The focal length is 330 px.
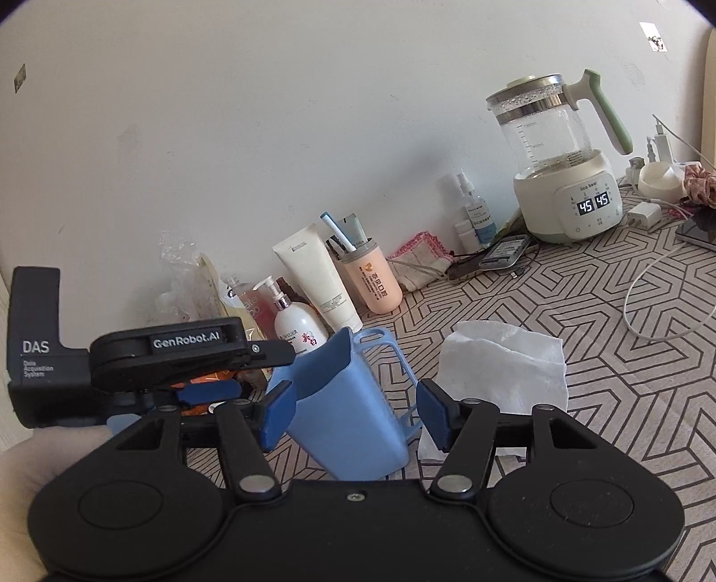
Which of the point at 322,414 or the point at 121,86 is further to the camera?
the point at 121,86

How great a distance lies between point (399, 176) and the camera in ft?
1.872

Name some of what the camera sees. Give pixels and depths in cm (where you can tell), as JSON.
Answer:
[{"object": "electric kettle", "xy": [560, 161], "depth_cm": 35.9}, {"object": "white wipe", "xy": [502, 372]}, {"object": "white cable", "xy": [625, 311]}]

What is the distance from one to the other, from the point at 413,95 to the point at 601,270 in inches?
16.74

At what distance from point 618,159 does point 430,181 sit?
0.424m

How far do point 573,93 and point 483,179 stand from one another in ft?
0.839

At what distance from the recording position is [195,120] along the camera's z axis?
0.551 metres

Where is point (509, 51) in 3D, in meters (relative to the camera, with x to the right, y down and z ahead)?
(0.289, -0.467, 0.474)

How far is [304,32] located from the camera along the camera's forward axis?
49.0cm

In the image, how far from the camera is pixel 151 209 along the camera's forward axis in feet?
1.996

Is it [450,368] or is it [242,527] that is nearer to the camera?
[242,527]

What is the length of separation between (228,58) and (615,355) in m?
0.751

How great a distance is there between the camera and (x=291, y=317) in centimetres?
53.3

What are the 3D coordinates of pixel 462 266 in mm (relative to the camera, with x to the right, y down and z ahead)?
(174, -43, 540)

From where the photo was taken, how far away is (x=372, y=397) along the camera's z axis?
0.715 ft

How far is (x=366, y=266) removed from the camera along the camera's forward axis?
50.4cm

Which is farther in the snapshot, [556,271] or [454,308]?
[454,308]

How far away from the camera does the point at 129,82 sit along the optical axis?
0.519m
